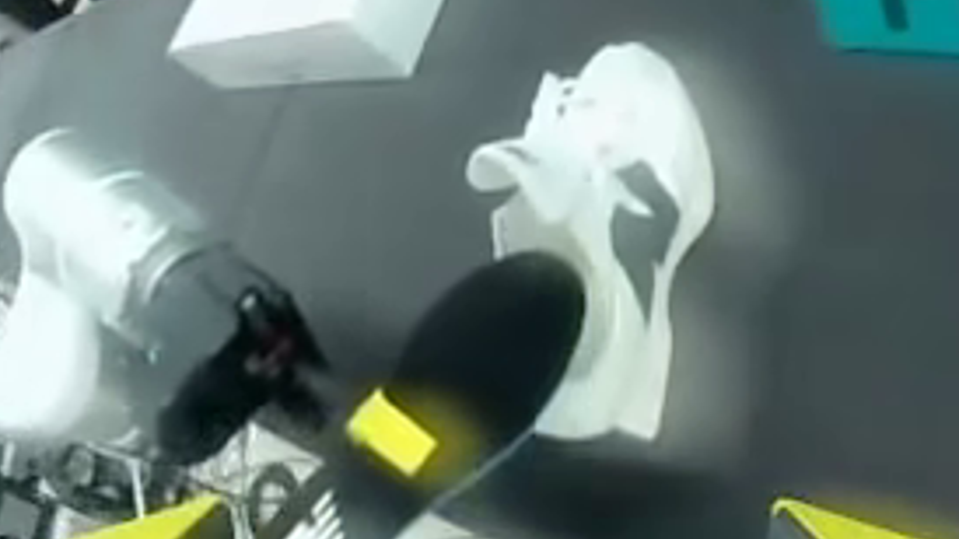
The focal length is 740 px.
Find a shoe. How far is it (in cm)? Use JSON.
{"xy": [610, 169], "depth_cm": 46.2}
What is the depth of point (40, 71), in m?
1.634
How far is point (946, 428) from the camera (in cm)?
36.6
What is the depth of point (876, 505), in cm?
37.3
